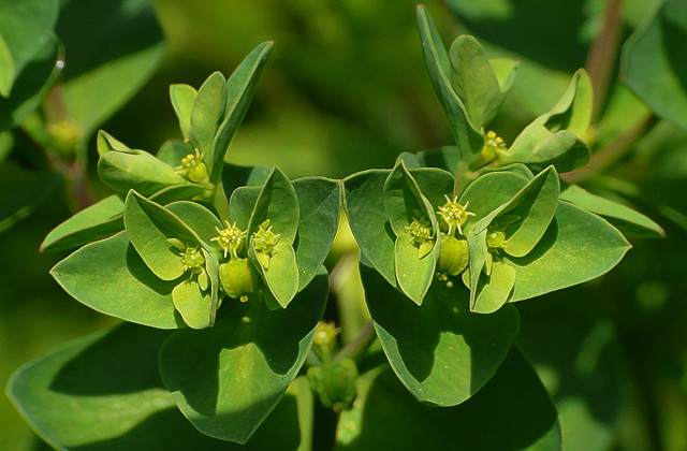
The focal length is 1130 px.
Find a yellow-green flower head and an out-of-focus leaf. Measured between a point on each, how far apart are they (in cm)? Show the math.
Yellow-green flower head: pixel (454, 215), depth ≈ 6.1 cm
Out-of-focus leaf: pixel (453, 426), depth ≈ 6.9 cm
Gap across the image ≈ 1.3 cm
Depth gap = 6.9 − 6.1 = 0.8 cm
Straight-line distance = √(gap across the image² + depth gap²) = √(1.3² + 0.8²) = 1.5 cm
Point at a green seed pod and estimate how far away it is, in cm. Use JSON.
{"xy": [453, 256], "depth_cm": 6.1}
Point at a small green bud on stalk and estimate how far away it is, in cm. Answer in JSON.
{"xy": [238, 278], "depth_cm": 6.1}
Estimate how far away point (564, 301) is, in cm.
8.8
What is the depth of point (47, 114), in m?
0.085
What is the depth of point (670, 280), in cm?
9.1
